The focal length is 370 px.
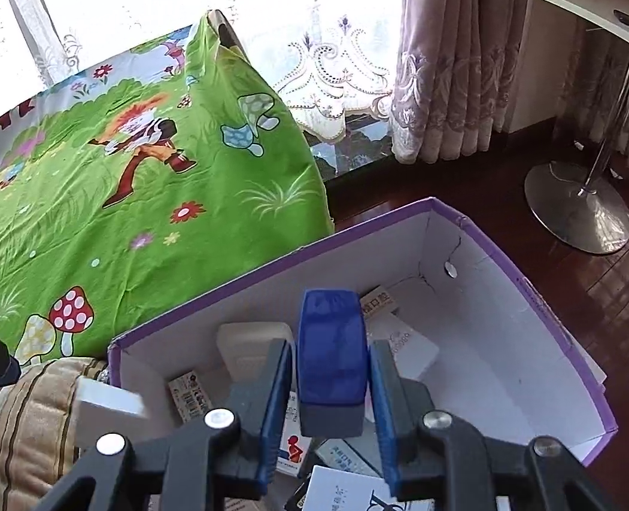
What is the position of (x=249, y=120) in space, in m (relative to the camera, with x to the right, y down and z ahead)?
(-0.070, -0.143, 0.369)

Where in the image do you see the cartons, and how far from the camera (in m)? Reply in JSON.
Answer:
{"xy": [356, 504], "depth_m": 0.201}

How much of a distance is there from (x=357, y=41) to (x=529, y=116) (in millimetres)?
720

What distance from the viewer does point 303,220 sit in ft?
1.01

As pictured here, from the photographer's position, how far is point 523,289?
238 mm

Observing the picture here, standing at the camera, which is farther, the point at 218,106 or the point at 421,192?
the point at 421,192

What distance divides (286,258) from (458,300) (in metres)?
0.17

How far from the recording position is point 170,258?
0.31m

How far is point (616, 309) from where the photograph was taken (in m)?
0.81

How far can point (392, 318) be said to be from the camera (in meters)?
0.32

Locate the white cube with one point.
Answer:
(111,406)

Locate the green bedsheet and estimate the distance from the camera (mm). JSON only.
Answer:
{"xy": [99, 192], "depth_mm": 389}

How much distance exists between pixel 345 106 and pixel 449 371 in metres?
0.92

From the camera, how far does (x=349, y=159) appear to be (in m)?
1.14

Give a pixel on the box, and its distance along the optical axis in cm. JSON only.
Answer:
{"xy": [553, 324], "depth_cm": 21.5}

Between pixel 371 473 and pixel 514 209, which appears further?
pixel 514 209

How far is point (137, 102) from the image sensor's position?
0.53 m

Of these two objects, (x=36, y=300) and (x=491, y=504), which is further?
(x=36, y=300)

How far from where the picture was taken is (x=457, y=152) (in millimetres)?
1047

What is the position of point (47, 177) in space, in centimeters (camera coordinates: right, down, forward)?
(-41.0, -11.7, 44.6)

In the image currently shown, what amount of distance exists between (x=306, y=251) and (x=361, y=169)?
0.89 m
